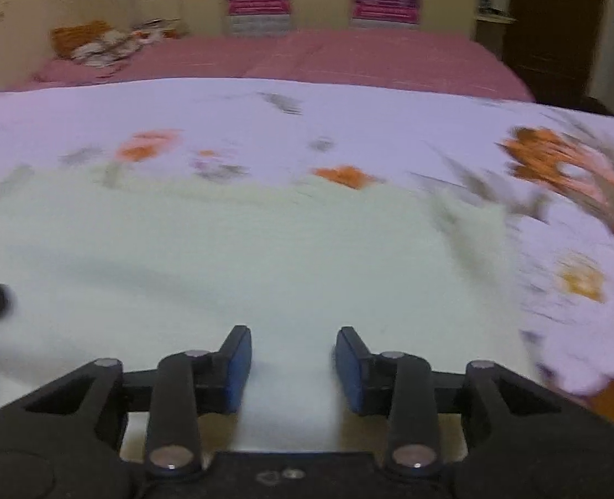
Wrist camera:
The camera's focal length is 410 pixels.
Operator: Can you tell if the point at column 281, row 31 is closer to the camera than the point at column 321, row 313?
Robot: no
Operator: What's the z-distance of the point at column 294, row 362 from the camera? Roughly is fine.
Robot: The point at column 294, row 362 sits about 16 centimeters away.
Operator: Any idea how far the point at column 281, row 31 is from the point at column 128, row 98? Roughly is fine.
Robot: The distance is about 218 centimeters.
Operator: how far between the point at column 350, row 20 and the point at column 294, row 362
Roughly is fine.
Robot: About 248 centimeters apart.
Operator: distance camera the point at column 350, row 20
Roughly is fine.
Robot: 219 centimeters, roughly.
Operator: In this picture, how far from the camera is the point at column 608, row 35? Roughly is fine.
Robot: Approximately 226 centimeters.
